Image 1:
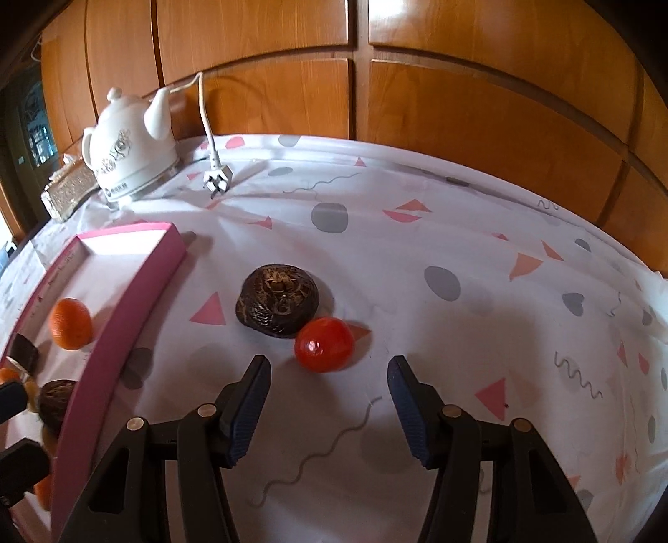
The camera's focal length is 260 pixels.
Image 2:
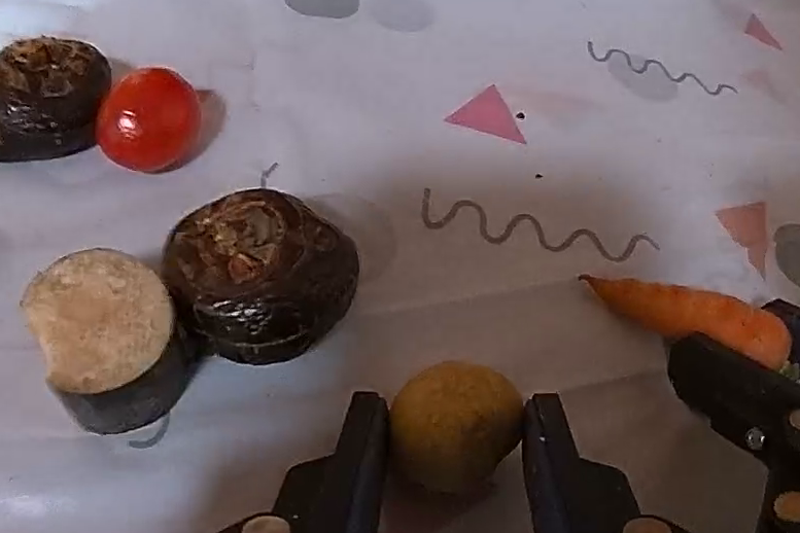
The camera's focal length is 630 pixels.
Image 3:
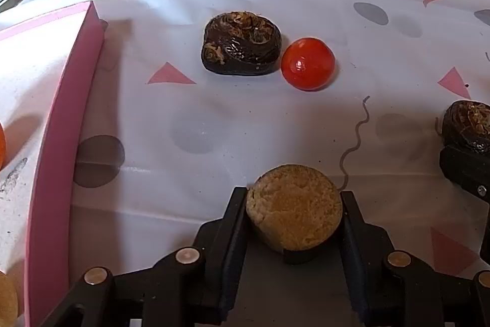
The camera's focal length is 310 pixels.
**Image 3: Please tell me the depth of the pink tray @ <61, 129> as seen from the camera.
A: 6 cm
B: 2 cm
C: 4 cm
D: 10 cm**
D: 10 cm

